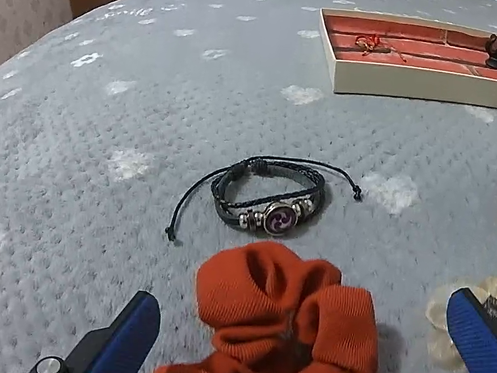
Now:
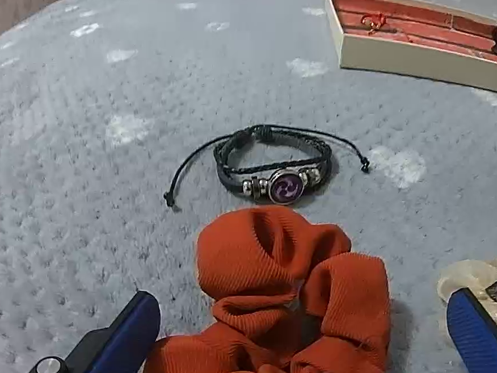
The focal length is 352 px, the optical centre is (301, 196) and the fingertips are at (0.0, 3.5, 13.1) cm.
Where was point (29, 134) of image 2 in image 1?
[35, 169]
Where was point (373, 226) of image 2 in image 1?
[364, 254]
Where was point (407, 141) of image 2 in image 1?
[399, 166]
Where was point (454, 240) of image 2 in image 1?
[444, 263]
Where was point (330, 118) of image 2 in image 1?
[324, 146]
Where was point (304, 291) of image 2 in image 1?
[296, 321]
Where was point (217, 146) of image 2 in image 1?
[214, 180]
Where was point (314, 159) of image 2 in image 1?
[307, 190]
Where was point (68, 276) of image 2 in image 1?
[79, 309]
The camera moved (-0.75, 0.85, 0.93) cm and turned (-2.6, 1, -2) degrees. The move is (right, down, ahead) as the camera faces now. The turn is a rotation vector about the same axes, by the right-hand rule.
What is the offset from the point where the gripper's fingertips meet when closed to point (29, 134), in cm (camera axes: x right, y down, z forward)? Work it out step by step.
In image 1: (35, 169)
Lens distortion: too large to triangulate
Depth ≈ 21.2 cm
Right of the camera ≈ -21.4 cm
Down from the camera ≈ -4.8 cm
Offset = (right, down, depth) − fingertips = (-21.4, -4.8, 21.2) − (0.0, 3.5, 13.1) = (-21.4, -8.3, 8.1) cm
Would the fingertips close on that exact spot? no
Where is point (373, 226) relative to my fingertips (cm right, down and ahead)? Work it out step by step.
In image 1: (364, 254)
Lens distortion: small
With the camera's turn undone = (364, 254) rotated by (2.6, -1, 2) degrees = (356, 240)
Shift in x = 356 − 373 = -17 px
Pixels from centre = 356 − 301 = 55 px
Depth = (focal length × move right − pixels from centre × move ahead) ÷ shift = (352 × (-0.75) − 55 × 0.93) ÷ (-17) = (-264 − 51.15) ÷ (-17) = -315.15 ÷ (-17) = 18.5 cm
Right of the camera = (x − centre x) × depth ÷ focal length = (373 − 301) × 18.5 ÷ 352 = 3.8 cm
Down from the camera = (y − centre y) × depth ÷ focal length = (226 − 196) × 18.5 ÷ 352 = 1.6 cm
Offset = (right, down, depth) − fingertips = (3.8, 1.6, 18.5) − (0.0, 3.5, 13.1) = (3.8, -1.9, 5.4) cm
Would the fingertips close on that exact spot? no
